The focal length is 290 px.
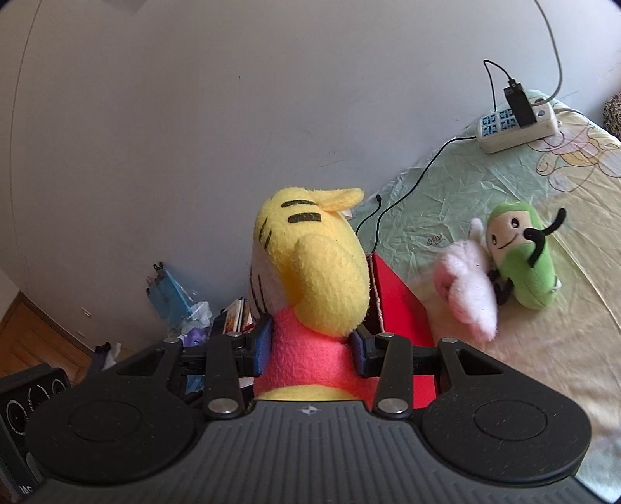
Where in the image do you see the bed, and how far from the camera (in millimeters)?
(543, 348), 211 millimeters

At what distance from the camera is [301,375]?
97 mm

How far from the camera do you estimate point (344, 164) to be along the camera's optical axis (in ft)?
2.117

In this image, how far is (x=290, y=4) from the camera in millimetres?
413

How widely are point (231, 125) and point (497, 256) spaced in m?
0.594

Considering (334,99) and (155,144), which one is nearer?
(334,99)

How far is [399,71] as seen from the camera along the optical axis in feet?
1.598

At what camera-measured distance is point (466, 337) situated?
0.966 ft

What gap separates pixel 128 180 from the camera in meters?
0.735

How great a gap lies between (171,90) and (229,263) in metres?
0.552

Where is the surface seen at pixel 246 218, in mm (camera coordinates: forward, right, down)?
(781, -179, -92)

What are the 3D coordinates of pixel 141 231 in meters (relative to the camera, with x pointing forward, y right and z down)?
(0.865, -0.576, -0.070)

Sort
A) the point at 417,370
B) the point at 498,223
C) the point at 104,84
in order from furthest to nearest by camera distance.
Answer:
the point at 104,84 > the point at 498,223 > the point at 417,370

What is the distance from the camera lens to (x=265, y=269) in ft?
0.423

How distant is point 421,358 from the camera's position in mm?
85

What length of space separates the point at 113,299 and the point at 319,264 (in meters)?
1.489

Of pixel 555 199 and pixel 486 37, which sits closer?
pixel 555 199
